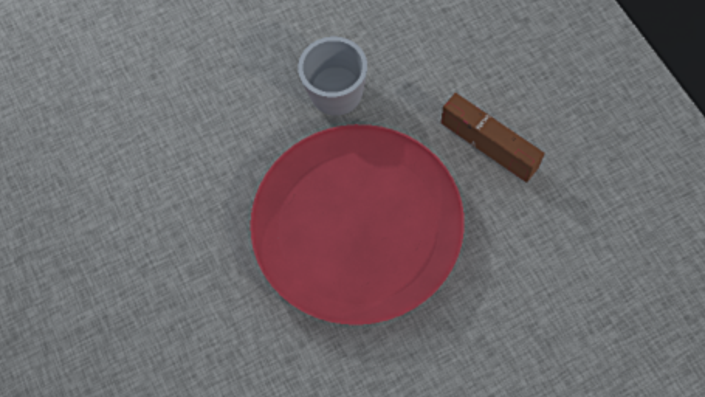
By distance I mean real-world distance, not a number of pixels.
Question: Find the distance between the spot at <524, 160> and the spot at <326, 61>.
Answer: 6.7 inches.

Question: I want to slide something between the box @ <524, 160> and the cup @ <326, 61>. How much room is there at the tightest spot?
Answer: 2.4 inches.

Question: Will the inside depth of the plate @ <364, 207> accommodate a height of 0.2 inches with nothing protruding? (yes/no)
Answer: Yes.

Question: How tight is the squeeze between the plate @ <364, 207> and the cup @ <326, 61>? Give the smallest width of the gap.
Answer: 0.6 inches.

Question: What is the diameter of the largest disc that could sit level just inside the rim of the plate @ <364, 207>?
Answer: 5.9 inches.

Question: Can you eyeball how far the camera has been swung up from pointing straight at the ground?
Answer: 23 deg.

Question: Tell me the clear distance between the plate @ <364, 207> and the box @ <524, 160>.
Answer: 1.1 inches.

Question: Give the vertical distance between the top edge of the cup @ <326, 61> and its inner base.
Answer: 1.2 inches.

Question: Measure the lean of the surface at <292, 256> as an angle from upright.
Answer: 89 deg.

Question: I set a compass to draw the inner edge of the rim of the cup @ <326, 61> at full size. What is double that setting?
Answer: 1.7 inches.

